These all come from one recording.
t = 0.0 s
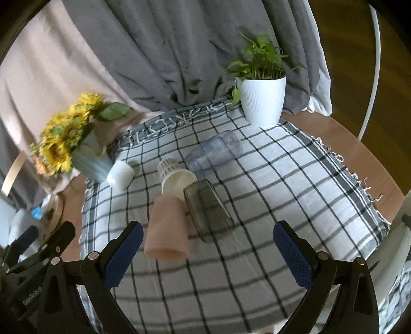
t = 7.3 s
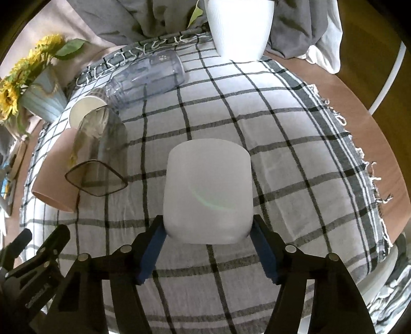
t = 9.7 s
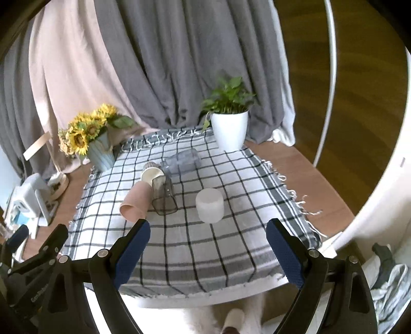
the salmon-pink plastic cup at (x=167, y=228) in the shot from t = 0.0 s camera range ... 228 millimeters
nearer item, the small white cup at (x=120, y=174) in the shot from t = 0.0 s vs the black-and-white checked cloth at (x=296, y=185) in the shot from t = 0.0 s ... The black-and-white checked cloth
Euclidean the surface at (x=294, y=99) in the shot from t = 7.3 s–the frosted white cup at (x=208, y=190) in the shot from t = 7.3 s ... 215 millimeters
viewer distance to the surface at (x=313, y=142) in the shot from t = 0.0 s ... 341 millimeters
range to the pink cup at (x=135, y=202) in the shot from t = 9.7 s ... 355 millimeters
